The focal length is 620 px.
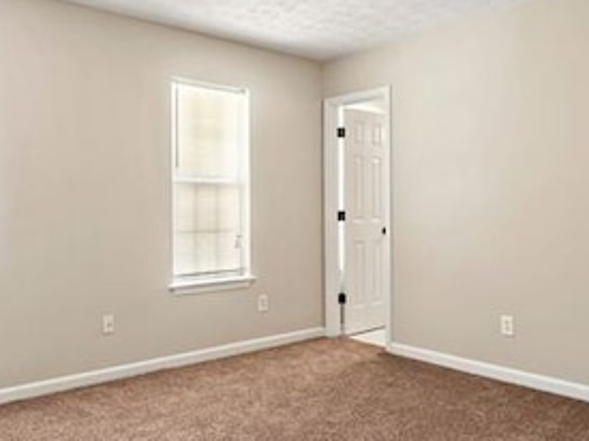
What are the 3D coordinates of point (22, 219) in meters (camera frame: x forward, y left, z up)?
(3.71, 1.63, 0.01)

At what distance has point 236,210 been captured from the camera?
4.92 metres

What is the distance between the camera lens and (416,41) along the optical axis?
4637 millimetres

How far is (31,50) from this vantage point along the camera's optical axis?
374 centimetres

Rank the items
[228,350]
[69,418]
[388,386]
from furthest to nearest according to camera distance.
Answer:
[228,350], [388,386], [69,418]

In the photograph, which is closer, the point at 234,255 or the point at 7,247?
the point at 7,247

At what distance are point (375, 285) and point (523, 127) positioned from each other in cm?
230

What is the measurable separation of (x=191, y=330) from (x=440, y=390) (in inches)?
70.6

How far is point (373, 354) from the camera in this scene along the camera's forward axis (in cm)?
485

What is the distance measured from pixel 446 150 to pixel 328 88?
1.34m

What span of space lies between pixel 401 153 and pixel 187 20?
1847 mm

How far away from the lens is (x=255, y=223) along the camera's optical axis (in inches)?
196

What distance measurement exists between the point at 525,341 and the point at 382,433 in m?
1.39

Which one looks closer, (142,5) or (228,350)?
(142,5)

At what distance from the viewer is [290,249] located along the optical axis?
5219mm

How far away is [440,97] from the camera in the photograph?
14.8ft

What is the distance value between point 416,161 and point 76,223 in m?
2.46

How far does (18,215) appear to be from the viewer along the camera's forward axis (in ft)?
12.1

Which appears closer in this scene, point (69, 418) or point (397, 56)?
point (69, 418)

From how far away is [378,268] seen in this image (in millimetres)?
5868

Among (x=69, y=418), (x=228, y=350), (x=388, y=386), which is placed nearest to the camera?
(x=69, y=418)

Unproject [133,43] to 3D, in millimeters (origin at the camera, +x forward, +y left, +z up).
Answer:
(4213, 1095, 1205)

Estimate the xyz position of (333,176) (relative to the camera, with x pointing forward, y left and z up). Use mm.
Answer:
(5427, -333, 384)
